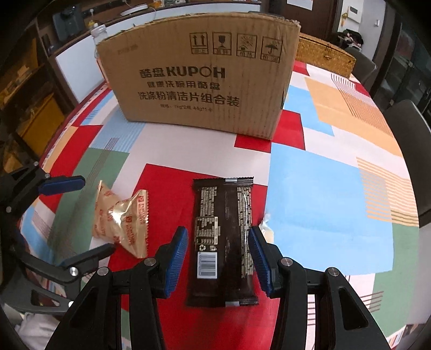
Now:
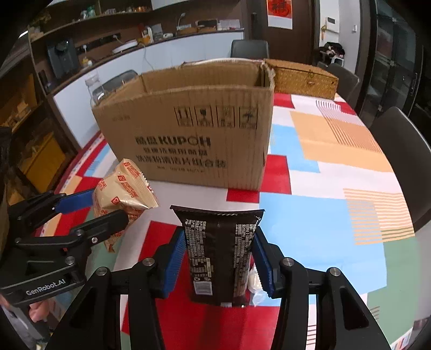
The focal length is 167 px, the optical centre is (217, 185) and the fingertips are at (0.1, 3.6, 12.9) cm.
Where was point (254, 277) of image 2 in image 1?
[265, 234]
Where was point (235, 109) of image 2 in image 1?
[257, 39]
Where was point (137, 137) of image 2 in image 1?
[142, 70]
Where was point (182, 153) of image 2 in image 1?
[191, 87]
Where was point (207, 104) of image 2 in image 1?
[227, 31]
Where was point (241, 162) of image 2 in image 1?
[257, 101]
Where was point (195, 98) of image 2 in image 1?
[215, 24]
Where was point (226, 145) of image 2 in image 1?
[243, 79]
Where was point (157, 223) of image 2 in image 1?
[154, 166]
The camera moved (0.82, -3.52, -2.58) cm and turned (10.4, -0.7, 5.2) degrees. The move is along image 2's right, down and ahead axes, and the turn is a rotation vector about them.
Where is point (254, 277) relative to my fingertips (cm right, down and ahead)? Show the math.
In image 1: (265, 234)
Lens distortion: too large to triangulate
Estimated depth ≈ 16.0 cm
Right of the camera ≈ 4.1 cm
Down from the camera ≈ 10.2 cm
From the fingertips = (right, down, depth) − fingertips = (4.1, 10.2, 16.0) − (0.1, 3.6, 12.9) = (4.0, 6.6, 3.1) cm
Would closing now pinch that exact spot? no
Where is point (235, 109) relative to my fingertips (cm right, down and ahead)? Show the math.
In image 1: (257, 39)
Lens distortion: too large to triangulate
Estimated depth ≈ 14.0 cm
Right of the camera ≈ 1.6 cm
Down from the camera ≈ -6.9 cm
From the fingertips = (right, down, depth) − fingertips = (1.6, -6.9, 14.0) − (0.1, 3.6, 12.9) = (1.5, -10.5, 1.1) cm
Would closing now pinch that exact spot? no
